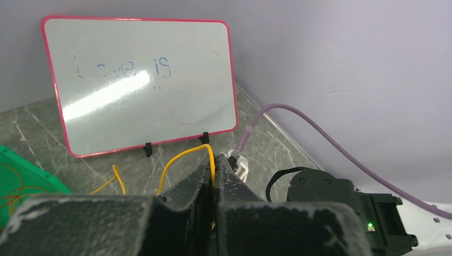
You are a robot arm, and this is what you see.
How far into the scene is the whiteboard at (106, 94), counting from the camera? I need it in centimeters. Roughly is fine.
About 52 cm.

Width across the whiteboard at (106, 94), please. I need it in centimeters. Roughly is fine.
About 29 cm.

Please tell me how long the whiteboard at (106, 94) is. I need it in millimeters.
About 416 mm.

